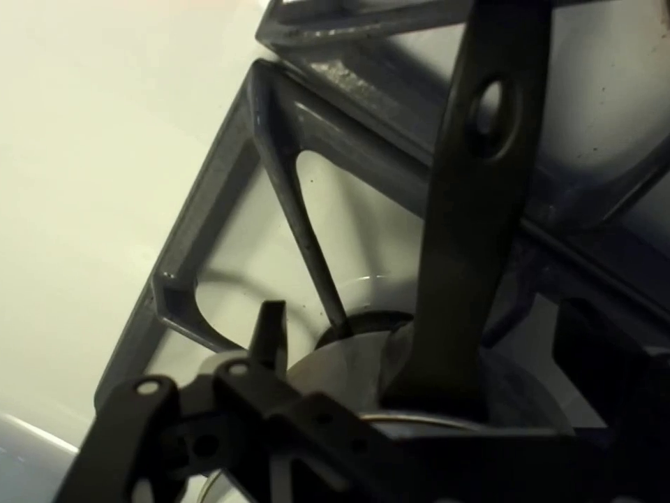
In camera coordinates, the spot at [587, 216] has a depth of 18.7cm.
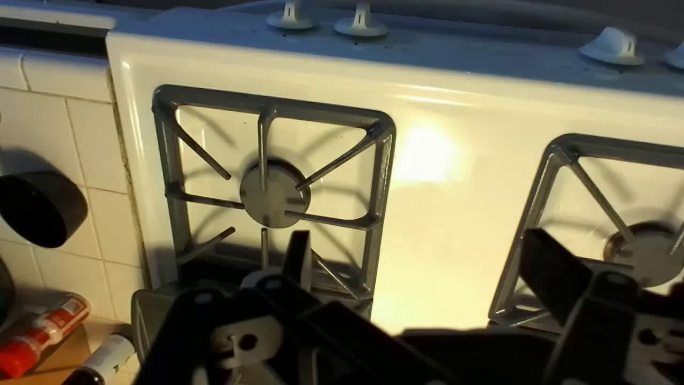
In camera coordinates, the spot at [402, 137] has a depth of 39.6cm.
